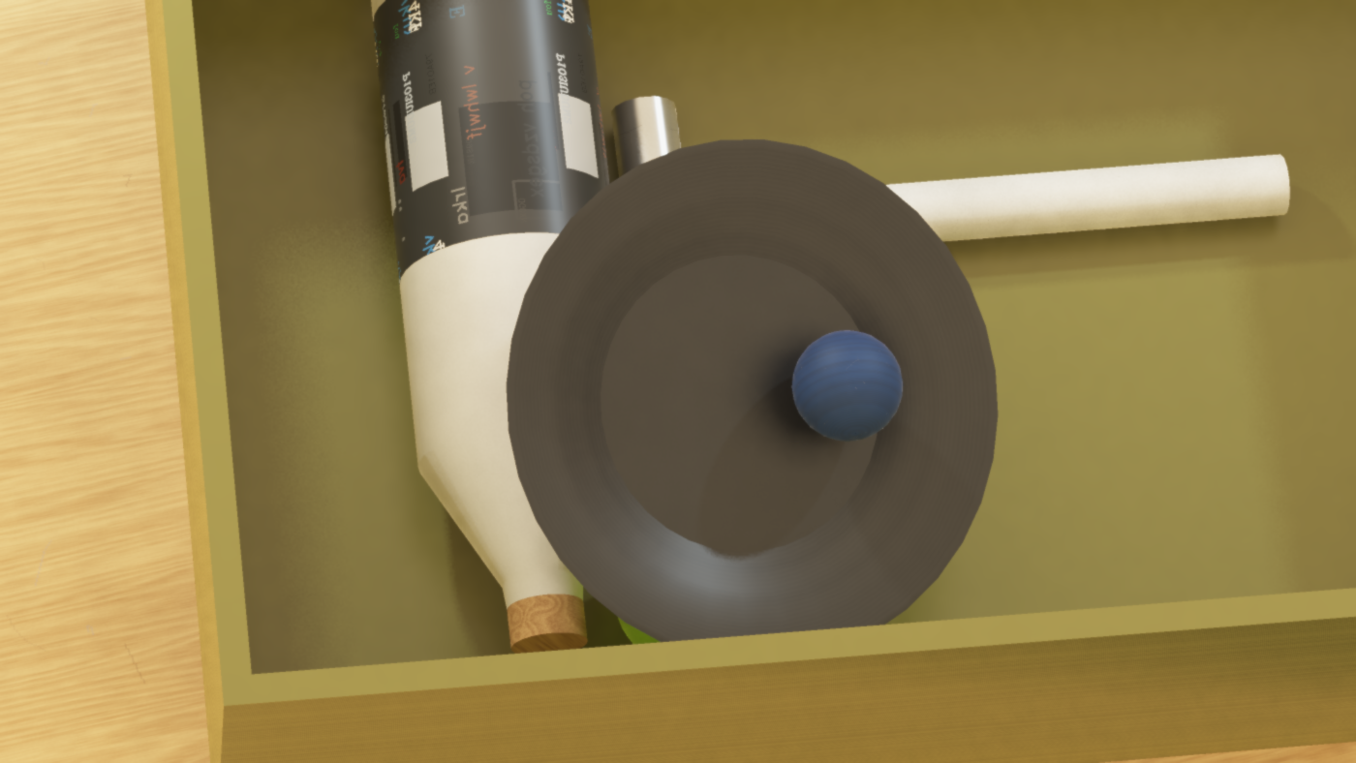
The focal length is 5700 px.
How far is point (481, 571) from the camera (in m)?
2.282
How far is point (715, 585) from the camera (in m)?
2.195
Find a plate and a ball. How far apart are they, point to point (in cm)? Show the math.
Plate: at (708, 413), depth ≈ 220.5 cm
Ball: at (847, 385), depth ≈ 218.2 cm
Difference in the image plane ≈ 5.4 cm
Depth difference = 220.5 − 218.2 = 2.3 cm
Straight-line distance = √(difference in the image plane² + depth difference²) = √(5.4² + 2.3²) = 5.9 cm
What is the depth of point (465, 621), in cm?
227.4
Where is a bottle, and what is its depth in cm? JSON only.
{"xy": [477, 248], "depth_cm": 223.9}
